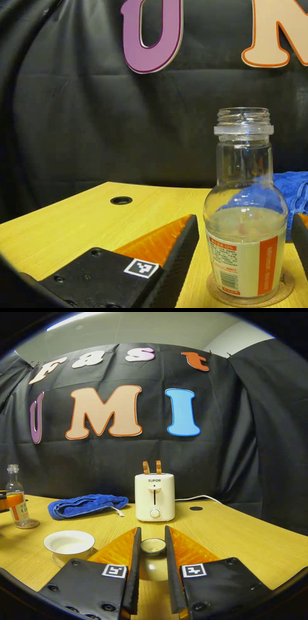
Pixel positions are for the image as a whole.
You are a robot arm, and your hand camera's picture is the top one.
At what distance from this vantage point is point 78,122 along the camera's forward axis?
63.0cm

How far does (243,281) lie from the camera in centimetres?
10.8

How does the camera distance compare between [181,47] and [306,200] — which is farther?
[181,47]

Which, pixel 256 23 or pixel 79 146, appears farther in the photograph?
pixel 79 146

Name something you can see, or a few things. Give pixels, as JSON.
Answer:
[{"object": "coaster", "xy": [283, 293]}, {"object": "water bottle", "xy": [244, 228]}]

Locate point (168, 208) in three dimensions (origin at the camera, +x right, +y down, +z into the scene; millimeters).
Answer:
(21, 120, 387)

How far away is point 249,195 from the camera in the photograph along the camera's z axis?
0.358 feet

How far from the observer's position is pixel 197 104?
0.46 meters

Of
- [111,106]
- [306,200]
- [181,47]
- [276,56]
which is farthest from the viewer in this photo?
[111,106]

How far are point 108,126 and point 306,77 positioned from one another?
1.819ft

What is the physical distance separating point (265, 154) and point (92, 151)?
581mm

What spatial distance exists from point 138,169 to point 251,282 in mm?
475

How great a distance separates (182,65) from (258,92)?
8.24 inches

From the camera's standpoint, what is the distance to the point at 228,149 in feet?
0.37

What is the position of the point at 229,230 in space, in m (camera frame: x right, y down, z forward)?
(0.041, 0.054, 0.108)

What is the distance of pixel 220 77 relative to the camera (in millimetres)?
424

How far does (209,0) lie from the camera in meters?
0.39

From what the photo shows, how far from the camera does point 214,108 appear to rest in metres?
0.45
